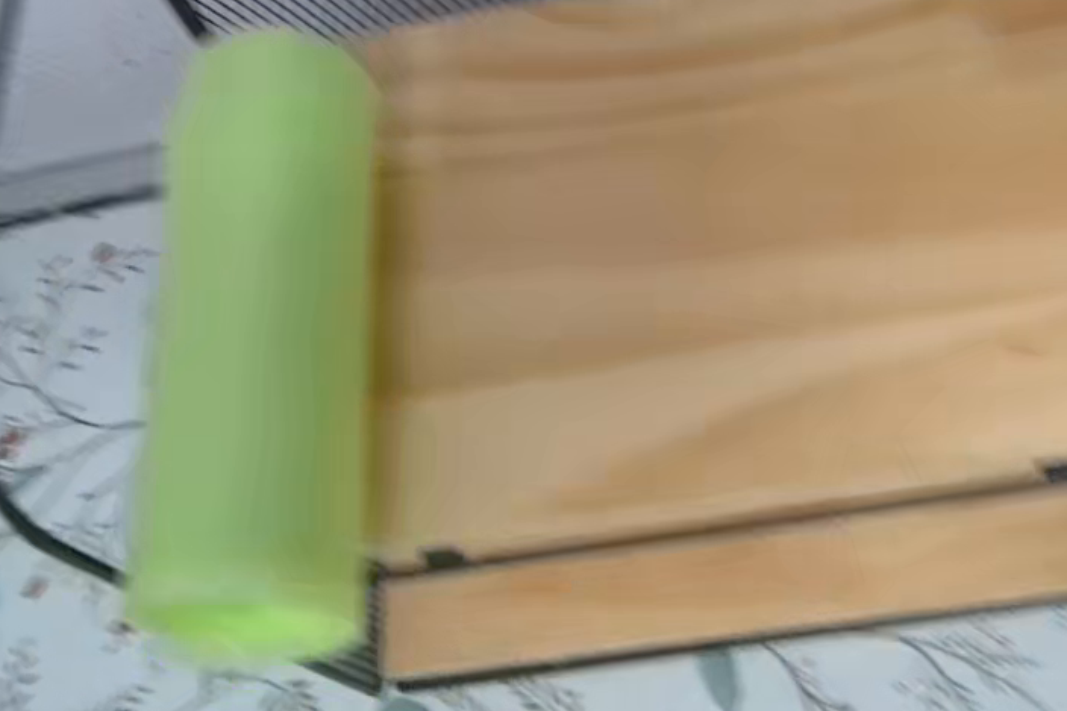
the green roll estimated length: 140 mm
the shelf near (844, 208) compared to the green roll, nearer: the green roll
